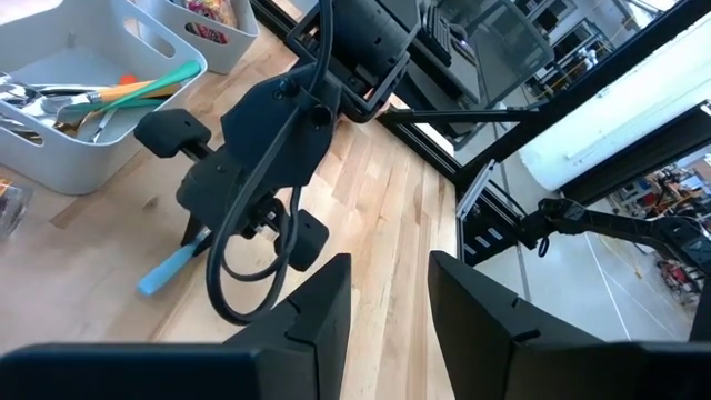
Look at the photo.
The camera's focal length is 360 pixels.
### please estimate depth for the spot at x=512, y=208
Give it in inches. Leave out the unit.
37.3

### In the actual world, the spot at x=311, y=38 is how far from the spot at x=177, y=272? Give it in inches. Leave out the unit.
9.5

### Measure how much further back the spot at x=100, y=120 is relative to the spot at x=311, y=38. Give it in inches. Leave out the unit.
3.8

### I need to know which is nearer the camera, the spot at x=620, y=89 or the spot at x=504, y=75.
spot at x=504, y=75

